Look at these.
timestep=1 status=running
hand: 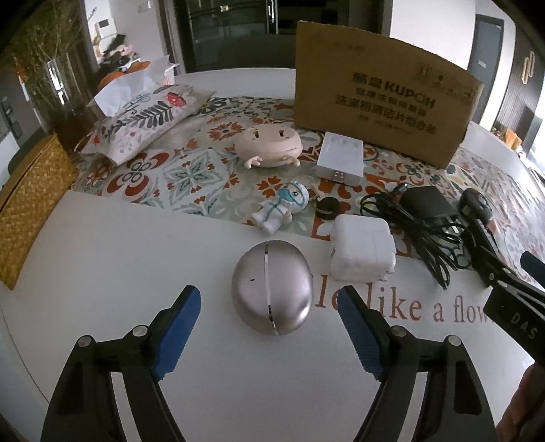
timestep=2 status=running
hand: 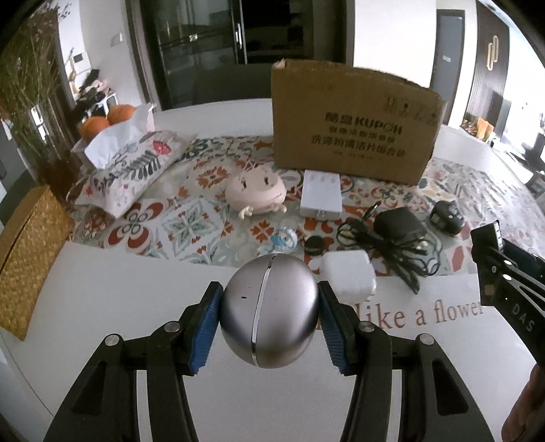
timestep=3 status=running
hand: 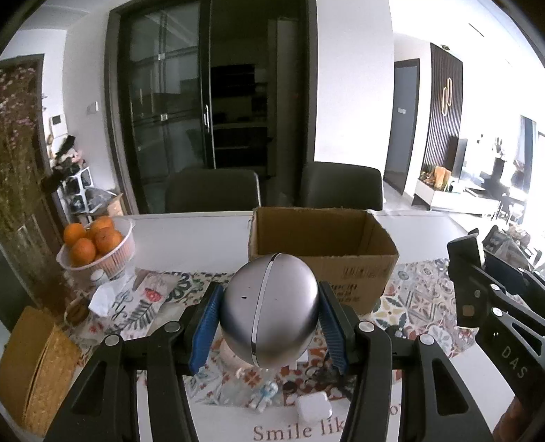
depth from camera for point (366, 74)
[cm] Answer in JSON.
{"answer_cm": 114.7}
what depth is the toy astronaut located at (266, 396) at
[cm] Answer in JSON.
{"answer_cm": 22.2}
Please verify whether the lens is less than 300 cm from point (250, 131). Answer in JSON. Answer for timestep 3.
{"answer": true}
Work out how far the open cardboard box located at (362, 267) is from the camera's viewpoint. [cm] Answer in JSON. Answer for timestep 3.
{"answer_cm": 29.3}
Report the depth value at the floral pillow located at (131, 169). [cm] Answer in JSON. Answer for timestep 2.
{"answer_cm": 26.8}
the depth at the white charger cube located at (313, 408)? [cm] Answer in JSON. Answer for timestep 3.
{"answer_cm": 19.8}
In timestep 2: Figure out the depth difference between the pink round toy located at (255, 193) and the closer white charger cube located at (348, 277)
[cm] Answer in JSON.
{"answer_cm": 6.4}
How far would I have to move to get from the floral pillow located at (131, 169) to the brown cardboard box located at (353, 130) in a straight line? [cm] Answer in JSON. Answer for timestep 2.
{"answer_cm": 31.9}
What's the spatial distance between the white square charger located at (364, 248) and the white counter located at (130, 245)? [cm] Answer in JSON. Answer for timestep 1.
{"answer_cm": 20.1}
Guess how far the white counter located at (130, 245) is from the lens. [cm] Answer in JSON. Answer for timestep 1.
{"answer_cm": 17.3}
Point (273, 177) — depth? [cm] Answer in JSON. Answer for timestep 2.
{"answer_cm": 25.2}
